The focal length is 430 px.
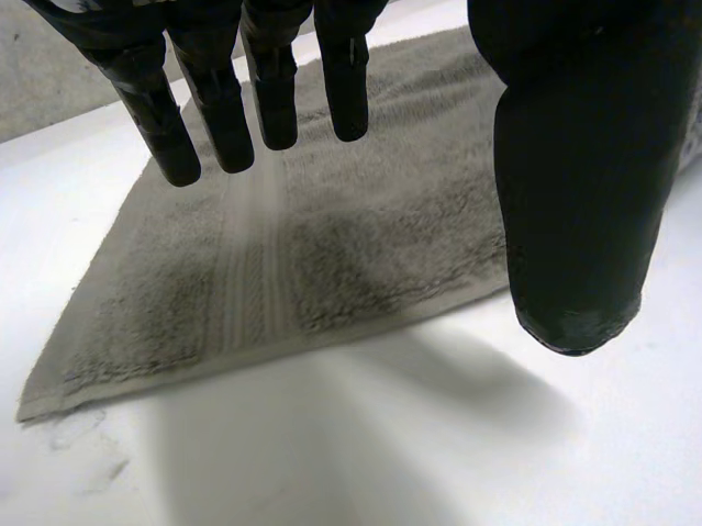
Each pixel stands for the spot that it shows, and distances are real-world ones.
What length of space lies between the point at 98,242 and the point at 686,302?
0.997 ft

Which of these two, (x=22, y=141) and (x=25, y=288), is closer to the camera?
(x=25, y=288)

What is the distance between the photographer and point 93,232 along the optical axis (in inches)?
11.11

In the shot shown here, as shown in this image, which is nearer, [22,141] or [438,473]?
[438,473]

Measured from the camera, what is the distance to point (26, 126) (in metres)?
0.55

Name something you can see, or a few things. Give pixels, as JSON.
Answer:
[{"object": "towel", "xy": [297, 253]}]

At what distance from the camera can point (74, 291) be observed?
0.760 feet

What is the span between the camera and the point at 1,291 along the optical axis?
248 mm

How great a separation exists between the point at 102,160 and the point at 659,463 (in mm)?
446

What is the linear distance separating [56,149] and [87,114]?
0.13 m

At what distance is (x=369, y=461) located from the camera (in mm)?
132

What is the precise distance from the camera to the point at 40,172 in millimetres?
410

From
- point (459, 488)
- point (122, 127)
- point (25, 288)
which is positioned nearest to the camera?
point (459, 488)

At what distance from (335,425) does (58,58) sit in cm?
62.0

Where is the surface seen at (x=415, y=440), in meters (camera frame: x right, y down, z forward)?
(0.020, 0.056, 0.134)

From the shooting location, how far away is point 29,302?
234 mm

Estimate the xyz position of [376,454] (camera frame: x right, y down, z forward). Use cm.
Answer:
(0.8, 6.0, 13.4)

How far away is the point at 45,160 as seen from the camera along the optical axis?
43.6cm
